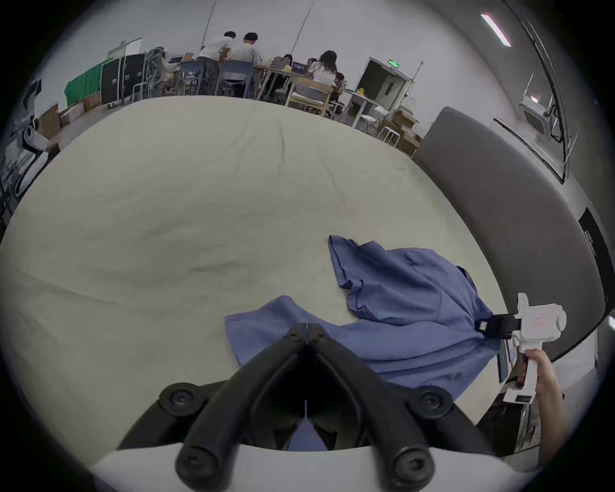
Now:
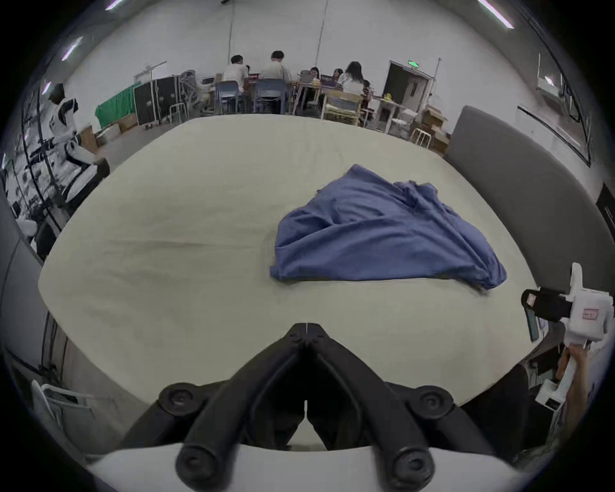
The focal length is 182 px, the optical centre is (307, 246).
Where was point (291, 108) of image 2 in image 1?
[257, 93]
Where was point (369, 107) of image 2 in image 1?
[339, 100]
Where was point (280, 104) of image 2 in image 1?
[244, 88]
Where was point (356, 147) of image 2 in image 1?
[310, 137]
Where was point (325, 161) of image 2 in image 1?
[258, 153]
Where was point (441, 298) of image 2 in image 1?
hidden
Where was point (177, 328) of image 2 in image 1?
out of view
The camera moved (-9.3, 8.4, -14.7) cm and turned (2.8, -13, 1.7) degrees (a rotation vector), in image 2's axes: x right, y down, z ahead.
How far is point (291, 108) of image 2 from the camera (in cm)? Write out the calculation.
Same point in image 1: (257, 93)
Lens distortion: too large to triangulate
Depth ≈ 276.7 cm
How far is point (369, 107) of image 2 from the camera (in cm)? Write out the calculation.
Same point in image 1: (339, 100)
Lens distortion: too large to triangulate
Depth ≈ 328.5 cm
